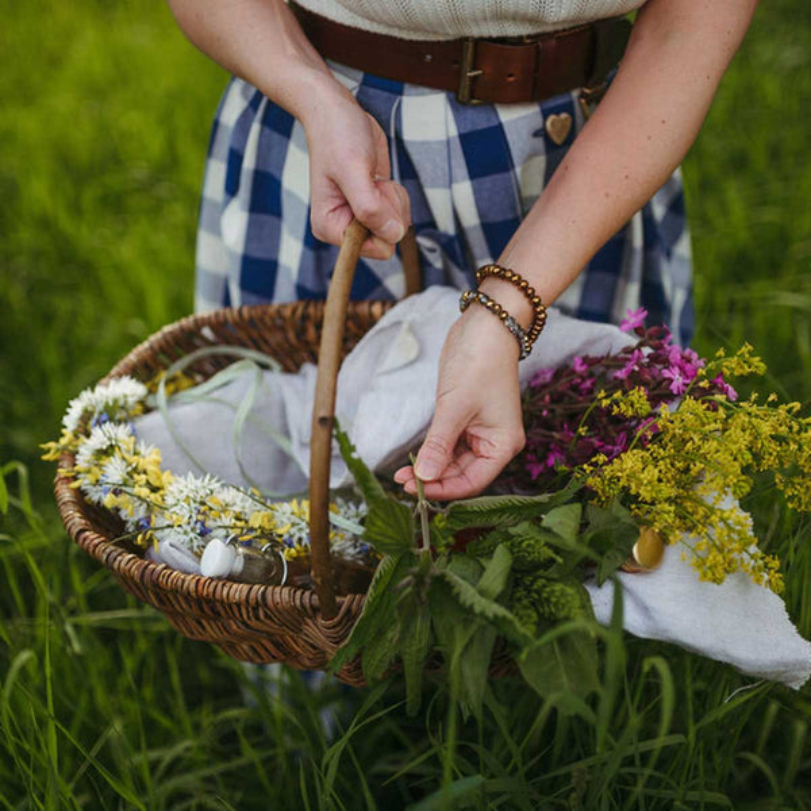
Between the beaded bracelet @ <523, 289> and the wicker basket @ <222, 599>, the distance is 32.0 cm.
Of the bouquet of wildflowers @ <667, 445> and the belt buckle @ <468, 73>, the more distant from the viewpoint is the belt buckle.
The depth at the folded linen napkin @ <362, 399> is 105.1 cm.
